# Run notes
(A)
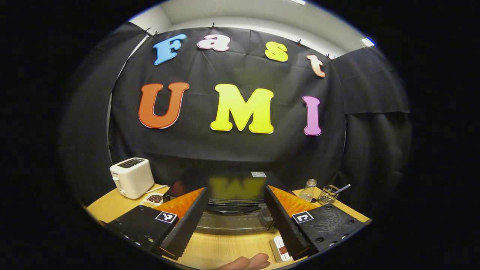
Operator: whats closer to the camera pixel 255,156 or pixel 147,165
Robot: pixel 147,165
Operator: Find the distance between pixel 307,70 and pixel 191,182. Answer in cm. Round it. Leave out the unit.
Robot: 99
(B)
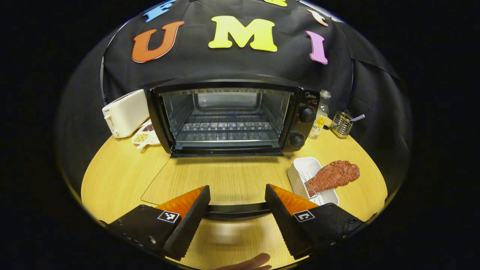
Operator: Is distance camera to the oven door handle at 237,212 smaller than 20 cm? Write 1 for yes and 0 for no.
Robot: 1
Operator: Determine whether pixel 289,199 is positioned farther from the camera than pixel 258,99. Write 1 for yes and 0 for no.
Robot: 0
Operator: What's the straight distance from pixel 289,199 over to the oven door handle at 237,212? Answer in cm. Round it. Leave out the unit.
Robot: 7
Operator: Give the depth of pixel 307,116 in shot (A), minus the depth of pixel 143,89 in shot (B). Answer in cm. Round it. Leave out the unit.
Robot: 26
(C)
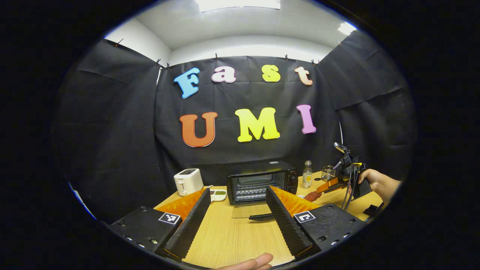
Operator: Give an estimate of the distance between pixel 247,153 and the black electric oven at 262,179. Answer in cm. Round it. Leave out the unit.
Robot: 26
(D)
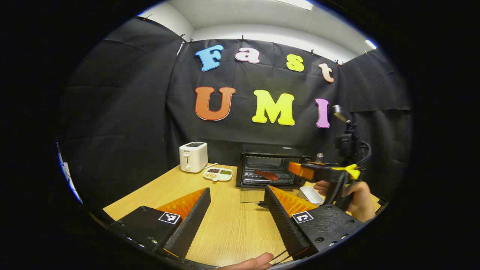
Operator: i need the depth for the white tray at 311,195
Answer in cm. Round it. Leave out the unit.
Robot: 38
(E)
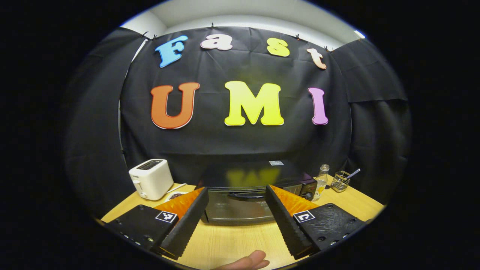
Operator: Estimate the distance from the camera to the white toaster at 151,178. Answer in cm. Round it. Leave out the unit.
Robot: 34
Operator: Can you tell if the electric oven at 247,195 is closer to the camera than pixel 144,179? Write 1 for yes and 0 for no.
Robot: 1
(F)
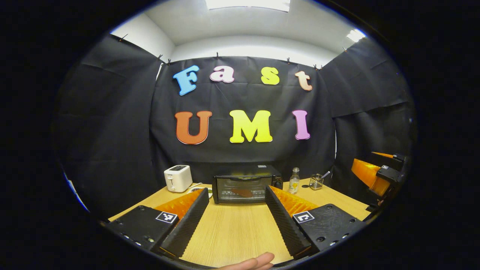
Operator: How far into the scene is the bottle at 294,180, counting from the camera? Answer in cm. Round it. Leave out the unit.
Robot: 55
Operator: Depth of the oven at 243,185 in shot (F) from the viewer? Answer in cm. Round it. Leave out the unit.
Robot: 50
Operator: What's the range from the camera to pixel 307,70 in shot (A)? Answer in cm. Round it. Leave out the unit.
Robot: 62
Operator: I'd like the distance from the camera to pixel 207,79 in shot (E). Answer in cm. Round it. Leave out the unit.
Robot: 58
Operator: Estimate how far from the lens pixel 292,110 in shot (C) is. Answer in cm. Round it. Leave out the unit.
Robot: 90
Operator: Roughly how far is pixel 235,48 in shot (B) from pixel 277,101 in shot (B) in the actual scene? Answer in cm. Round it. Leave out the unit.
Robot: 39
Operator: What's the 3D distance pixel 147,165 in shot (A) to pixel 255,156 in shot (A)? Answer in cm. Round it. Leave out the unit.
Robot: 53
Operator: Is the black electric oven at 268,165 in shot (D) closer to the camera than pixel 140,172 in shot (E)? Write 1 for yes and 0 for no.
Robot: 0
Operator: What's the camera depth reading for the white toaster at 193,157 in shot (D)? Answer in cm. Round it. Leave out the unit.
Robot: 57
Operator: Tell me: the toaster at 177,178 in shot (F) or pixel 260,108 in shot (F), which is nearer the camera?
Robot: toaster at 177,178 in shot (F)
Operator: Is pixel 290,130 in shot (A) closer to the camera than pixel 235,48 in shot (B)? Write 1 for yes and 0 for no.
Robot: 0
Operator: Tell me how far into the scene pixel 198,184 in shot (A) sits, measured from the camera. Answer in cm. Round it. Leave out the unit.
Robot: 28
